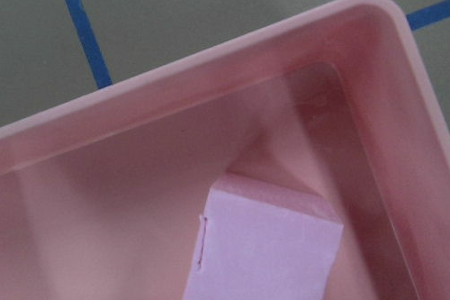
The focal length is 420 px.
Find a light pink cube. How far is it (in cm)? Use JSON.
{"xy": [270, 237], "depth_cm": 17.3}
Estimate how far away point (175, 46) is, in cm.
25.7
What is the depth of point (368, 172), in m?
0.238
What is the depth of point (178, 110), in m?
0.253
